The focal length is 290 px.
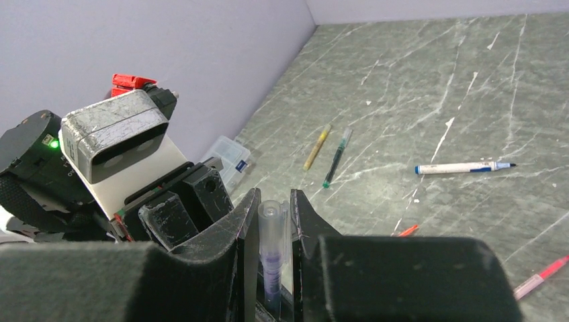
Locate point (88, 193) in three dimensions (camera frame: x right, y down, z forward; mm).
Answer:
(-144, 24, 214)

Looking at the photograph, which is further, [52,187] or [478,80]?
[478,80]

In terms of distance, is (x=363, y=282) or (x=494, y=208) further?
(x=494, y=208)

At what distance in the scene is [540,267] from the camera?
35.3cm

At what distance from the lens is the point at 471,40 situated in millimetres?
592

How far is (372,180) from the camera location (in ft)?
1.752

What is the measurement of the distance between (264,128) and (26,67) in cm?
48.3

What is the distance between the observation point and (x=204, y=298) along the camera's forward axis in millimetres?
54

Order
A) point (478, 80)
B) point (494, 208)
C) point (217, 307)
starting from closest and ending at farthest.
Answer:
1. point (217, 307)
2. point (494, 208)
3. point (478, 80)

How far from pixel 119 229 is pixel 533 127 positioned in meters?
0.562

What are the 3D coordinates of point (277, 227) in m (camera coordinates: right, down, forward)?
(-0.003, 0.030, 0.130)

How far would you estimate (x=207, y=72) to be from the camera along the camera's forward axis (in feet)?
2.420

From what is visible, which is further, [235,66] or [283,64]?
[283,64]

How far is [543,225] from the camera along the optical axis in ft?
1.225

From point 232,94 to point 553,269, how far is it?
0.728 m

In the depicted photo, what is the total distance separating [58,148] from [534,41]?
721mm

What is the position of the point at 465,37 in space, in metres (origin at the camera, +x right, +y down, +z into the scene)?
(0.383, -0.260, 0.602)

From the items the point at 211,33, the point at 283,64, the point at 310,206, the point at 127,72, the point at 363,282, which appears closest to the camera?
the point at 363,282

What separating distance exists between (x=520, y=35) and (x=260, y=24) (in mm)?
598

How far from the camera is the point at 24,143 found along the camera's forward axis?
0.611 ft

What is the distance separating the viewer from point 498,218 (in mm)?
403

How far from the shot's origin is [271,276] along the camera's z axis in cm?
15.7

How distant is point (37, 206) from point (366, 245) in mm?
261
